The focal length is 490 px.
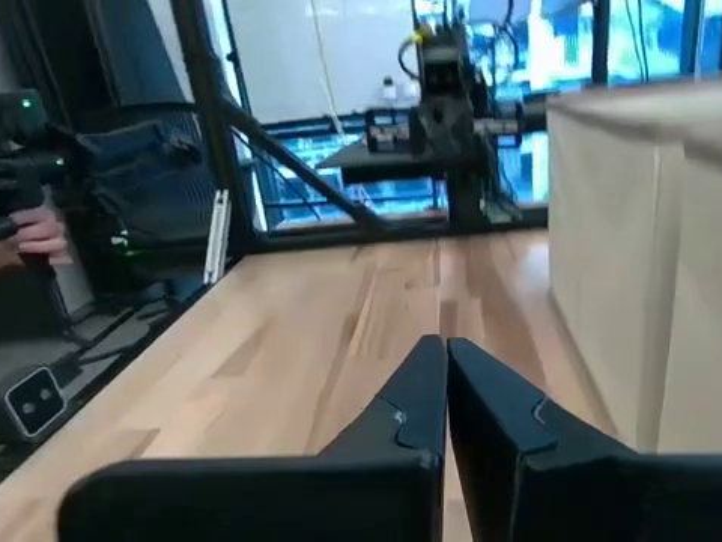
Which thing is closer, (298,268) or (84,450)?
(84,450)

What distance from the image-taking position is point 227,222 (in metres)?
0.774

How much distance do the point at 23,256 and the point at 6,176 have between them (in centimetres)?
9.2

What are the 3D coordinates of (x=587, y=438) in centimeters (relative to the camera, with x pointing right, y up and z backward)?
(2.9, -2.2, -6.0)

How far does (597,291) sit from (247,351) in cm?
34.1

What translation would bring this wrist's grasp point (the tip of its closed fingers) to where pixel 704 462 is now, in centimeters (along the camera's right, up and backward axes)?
(0.4, 0.4, 7.4)

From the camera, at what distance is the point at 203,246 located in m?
0.853

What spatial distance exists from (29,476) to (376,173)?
487mm

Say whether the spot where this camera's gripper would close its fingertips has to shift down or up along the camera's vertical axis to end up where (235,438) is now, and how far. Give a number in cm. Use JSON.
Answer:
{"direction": "down", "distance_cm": 10.9}

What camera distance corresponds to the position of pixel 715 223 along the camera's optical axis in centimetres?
18.4

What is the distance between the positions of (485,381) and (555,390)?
12.67 inches

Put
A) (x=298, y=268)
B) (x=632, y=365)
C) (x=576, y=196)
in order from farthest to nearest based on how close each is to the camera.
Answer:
(x=298, y=268), (x=576, y=196), (x=632, y=365)

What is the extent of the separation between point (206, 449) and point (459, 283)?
13.23 inches

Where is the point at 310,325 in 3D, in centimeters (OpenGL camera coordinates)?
(-5.3, -6.0, -54.0)

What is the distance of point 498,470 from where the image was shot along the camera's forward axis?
0.066 metres

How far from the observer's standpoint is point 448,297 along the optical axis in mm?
551

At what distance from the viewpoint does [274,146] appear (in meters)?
0.766

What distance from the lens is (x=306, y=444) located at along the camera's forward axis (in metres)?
0.359

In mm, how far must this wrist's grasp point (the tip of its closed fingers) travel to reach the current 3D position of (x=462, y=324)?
392

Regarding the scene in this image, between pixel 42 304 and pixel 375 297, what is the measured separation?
3034mm

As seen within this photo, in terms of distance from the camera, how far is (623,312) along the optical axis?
275 millimetres

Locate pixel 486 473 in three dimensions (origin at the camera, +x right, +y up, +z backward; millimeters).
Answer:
(19, -31, -73)

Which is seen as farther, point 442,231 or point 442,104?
point 442,231

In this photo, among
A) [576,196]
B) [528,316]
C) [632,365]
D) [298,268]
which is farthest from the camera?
[298,268]

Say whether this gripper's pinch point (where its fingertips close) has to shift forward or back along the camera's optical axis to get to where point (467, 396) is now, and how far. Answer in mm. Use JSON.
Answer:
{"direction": "back", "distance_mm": 26}

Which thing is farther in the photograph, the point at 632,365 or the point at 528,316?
the point at 528,316

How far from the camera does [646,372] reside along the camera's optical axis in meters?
0.253
